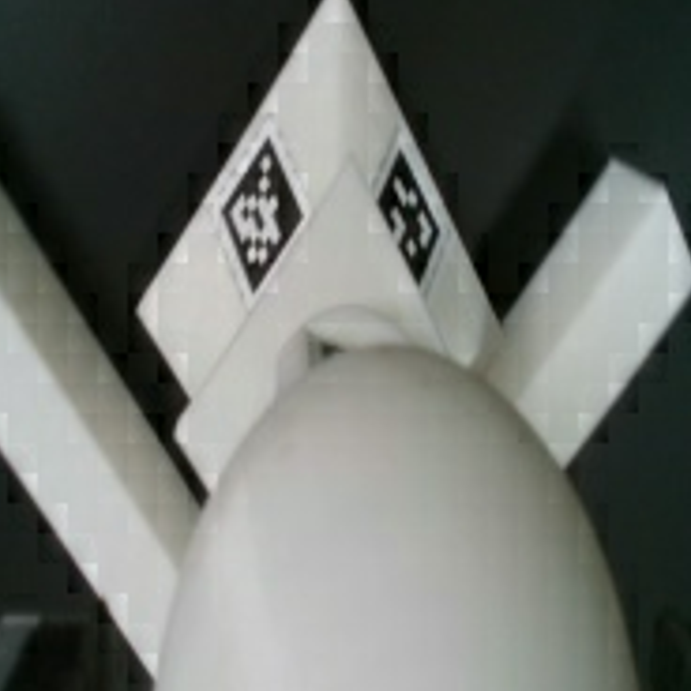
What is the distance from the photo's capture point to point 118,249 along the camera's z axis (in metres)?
0.19

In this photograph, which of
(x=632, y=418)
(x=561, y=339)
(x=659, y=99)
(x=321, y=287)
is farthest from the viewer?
(x=632, y=418)

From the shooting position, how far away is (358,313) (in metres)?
0.14

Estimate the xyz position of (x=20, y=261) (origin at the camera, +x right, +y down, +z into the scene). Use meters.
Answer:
(-0.101, -0.015, 0.185)

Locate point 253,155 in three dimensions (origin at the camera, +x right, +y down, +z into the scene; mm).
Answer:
(-28, -33, 182)

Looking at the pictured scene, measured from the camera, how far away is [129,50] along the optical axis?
183 mm

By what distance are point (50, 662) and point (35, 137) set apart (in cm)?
13.9

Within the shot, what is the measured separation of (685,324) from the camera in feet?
0.71

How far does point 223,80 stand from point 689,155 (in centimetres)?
15.9

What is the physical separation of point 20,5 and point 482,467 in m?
0.17

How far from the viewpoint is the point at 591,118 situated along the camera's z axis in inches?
7.90

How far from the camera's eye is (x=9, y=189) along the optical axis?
0.19 m

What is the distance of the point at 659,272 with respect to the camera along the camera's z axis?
178mm

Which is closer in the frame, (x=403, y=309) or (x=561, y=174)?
(x=403, y=309)

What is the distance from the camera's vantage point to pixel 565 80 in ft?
0.65

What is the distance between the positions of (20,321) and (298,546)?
14.4 centimetres

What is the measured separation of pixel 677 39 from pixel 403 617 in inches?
7.55

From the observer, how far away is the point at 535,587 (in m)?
0.06

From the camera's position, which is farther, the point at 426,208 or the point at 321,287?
the point at 426,208

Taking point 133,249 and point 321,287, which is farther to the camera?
point 133,249

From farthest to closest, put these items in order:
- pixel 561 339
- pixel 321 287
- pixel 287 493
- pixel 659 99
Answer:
pixel 659 99 → pixel 561 339 → pixel 321 287 → pixel 287 493

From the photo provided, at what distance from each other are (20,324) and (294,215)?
0.08 meters

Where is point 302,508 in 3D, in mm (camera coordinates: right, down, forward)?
(-5, 10, 62)
